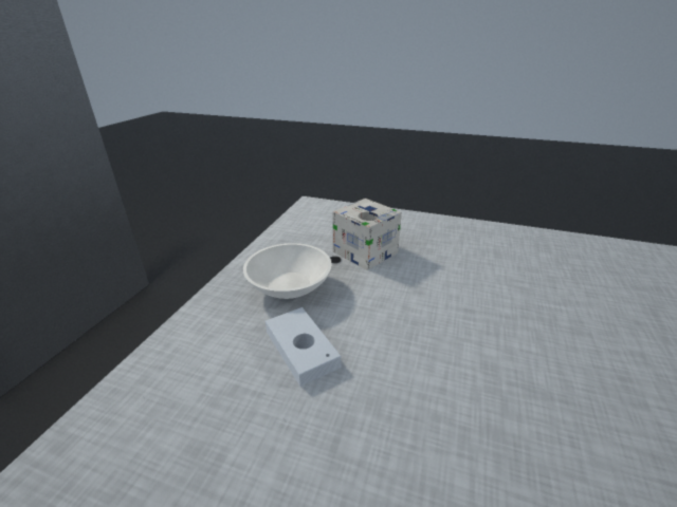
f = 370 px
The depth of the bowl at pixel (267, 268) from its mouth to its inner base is 3.0 centimetres.
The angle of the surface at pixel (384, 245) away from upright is 0 deg.
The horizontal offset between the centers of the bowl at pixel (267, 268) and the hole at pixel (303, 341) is 11.7 centimetres.
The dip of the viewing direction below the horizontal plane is 31 deg.
